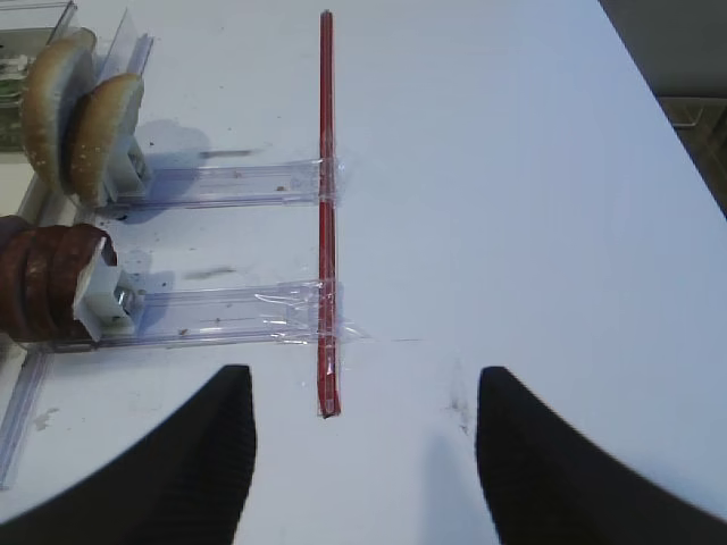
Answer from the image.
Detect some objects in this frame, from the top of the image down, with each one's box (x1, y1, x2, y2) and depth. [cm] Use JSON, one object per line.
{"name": "red strip", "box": [317, 10, 341, 418], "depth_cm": 31.7}
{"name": "clear plastic rail", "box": [98, 160, 320, 215], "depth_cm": 40.1}
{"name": "brown burger patty", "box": [48, 224, 117, 338], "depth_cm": 29.8}
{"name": "brown burger patty", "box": [25, 226, 69, 339], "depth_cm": 28.7}
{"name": "brown burger patty", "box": [0, 229, 35, 342], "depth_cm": 28.6}
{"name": "clear plastic rail", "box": [45, 280, 320, 352], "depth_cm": 33.5}

